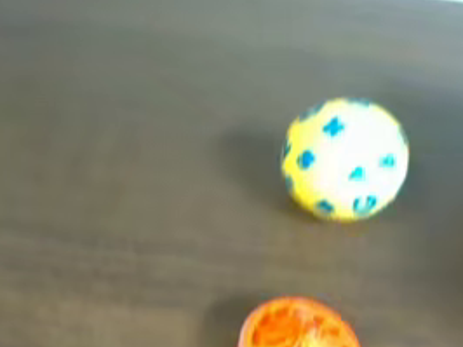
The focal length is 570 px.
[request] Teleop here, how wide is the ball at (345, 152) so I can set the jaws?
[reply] 6.4cm
